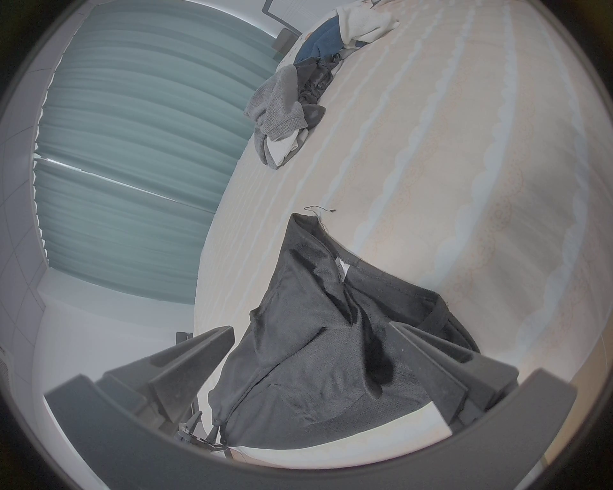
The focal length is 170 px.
deeper object, the point at x=285, y=106 vs the point at x=298, y=296:
the point at x=285, y=106
the point at x=220, y=181 distance from lens:
1394 millimetres
depth to the point at x=173, y=159:
1098 millimetres
